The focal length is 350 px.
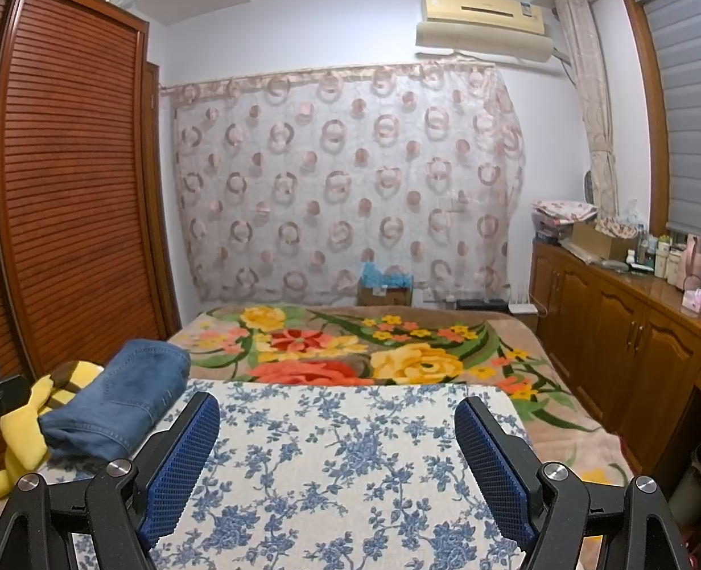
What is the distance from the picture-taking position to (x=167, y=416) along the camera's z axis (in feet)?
1.49

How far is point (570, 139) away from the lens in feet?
6.10

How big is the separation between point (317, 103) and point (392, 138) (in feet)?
1.67

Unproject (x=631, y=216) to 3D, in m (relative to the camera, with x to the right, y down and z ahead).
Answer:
(1.555, -0.401, 1.451)

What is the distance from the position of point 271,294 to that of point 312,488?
200.6cm

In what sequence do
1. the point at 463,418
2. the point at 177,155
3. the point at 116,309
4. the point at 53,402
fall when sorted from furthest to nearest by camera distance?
the point at 177,155 → the point at 116,309 → the point at 53,402 → the point at 463,418

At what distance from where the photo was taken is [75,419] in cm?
34.0

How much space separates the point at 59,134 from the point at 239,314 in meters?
1.05

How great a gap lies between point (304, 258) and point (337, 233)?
266 mm

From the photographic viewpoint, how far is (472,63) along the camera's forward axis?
5.815 feet

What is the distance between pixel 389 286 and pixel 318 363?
1006 mm

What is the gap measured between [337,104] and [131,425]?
202.9cm

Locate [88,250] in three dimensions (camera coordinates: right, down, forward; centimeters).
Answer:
(-85.6, -12.4, 91.6)

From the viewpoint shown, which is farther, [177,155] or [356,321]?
[177,155]

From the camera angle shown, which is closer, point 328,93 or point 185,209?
point 328,93

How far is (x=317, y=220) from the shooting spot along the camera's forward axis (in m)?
2.14

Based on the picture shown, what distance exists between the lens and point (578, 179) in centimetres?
192.5

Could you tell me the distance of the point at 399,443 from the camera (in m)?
0.41

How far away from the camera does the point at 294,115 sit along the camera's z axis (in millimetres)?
1961

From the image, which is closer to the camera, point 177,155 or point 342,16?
point 342,16

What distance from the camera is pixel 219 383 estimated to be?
1.792 ft

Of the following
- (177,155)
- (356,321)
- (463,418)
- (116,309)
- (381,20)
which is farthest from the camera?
(177,155)

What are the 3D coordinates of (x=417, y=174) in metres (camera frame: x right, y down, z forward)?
(0.404, -0.666, 2.023)
